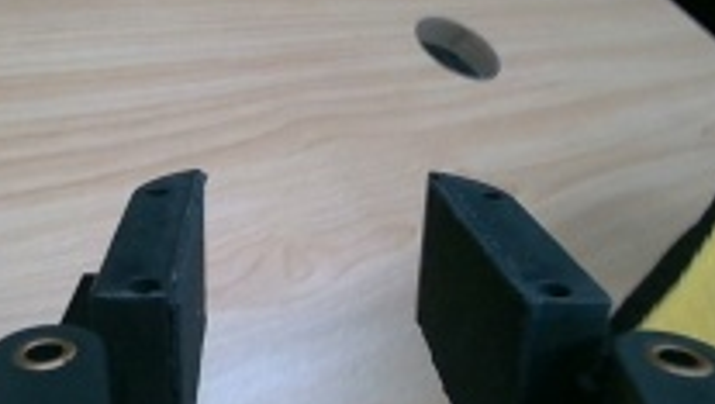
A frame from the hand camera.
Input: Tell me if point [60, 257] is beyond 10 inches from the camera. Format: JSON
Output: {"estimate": false}
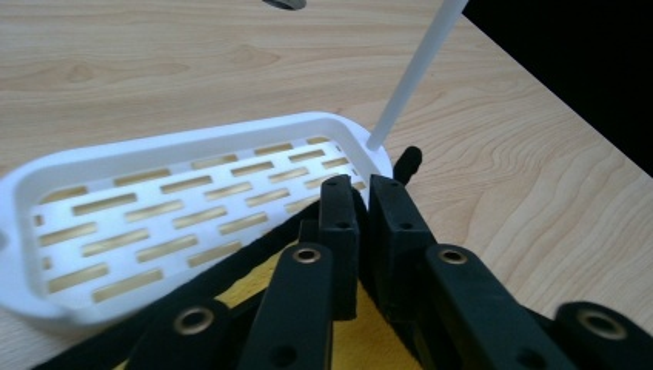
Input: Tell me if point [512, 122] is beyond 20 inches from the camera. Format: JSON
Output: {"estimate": false}
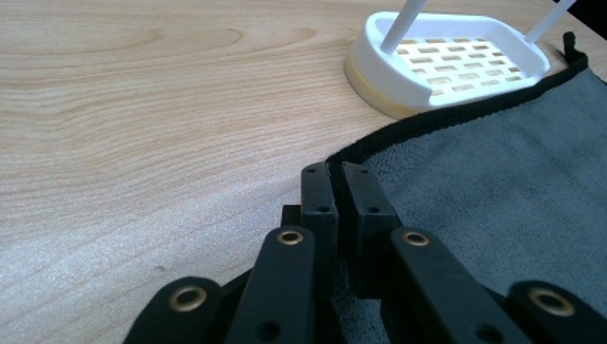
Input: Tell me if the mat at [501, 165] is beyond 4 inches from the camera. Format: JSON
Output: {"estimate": true}
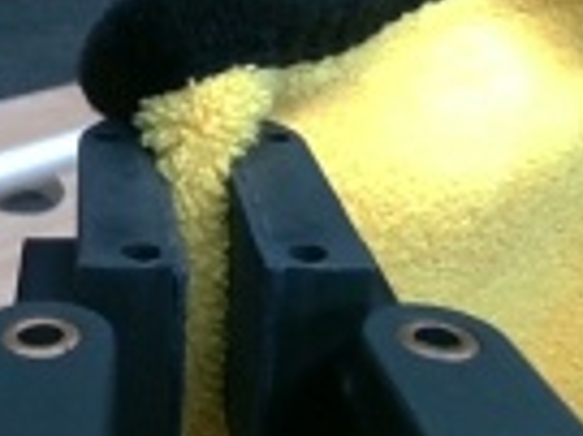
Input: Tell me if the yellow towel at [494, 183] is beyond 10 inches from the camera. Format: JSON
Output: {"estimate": false}
